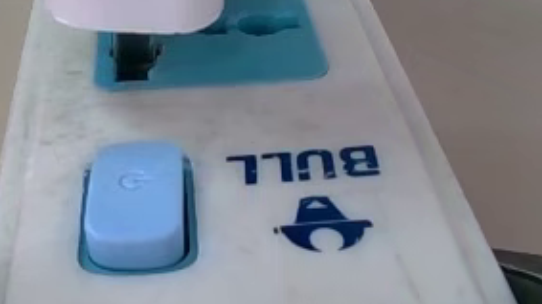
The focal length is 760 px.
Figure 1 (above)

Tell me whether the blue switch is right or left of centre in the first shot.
Left
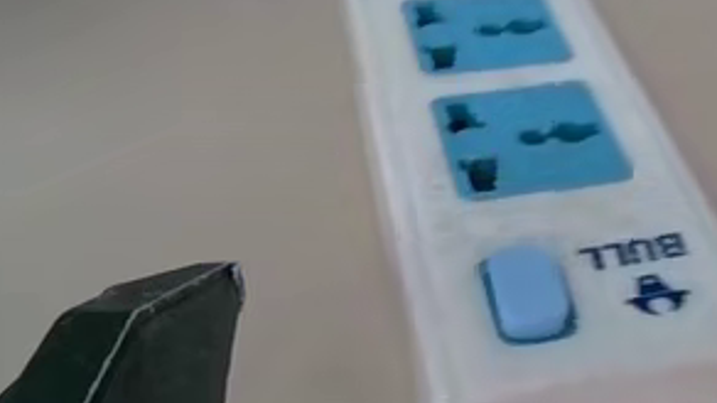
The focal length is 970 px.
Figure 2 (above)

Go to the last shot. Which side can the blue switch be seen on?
Right
